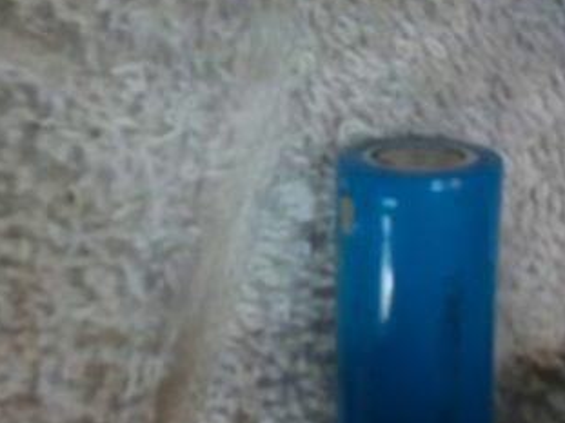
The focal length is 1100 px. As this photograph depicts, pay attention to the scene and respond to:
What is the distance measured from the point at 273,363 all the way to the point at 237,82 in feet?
0.112

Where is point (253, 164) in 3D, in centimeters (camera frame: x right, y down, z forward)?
(-0.3, -0.5, 12.5)

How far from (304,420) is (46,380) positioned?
0.031m

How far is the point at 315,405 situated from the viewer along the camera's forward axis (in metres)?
0.135

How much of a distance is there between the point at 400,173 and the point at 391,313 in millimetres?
15

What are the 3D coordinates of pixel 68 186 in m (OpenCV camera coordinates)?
(-0.024, -0.003, 0.123)

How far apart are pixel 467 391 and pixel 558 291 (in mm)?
23

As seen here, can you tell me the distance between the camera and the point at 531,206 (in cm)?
13.1

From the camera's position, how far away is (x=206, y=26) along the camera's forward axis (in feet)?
0.394

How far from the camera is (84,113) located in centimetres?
12.1

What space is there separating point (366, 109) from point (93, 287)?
0.037 m

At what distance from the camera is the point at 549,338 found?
13.6 cm

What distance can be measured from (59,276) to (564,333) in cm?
6.2

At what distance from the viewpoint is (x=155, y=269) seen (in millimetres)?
127

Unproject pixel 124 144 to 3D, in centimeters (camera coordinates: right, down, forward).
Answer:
(-1.7, -0.7, 12.2)

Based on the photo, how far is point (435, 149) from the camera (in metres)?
0.121

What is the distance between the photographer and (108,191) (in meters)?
0.124

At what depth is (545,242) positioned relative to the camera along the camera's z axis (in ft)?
0.436
